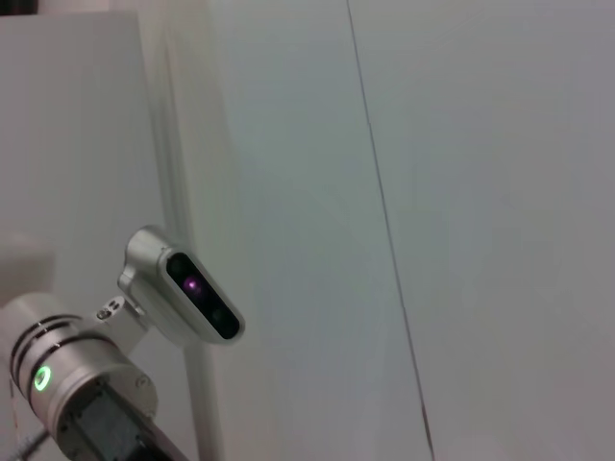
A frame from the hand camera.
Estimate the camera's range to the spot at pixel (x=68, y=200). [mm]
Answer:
I'd say 1115 mm.
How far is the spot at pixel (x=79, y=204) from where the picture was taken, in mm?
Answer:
It's 1119 mm away.
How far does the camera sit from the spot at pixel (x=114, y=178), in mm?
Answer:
Estimated at 1134 mm.
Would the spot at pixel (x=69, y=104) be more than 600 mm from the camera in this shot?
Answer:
Yep
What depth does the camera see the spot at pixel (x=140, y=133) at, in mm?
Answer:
About 1141 mm from the camera.
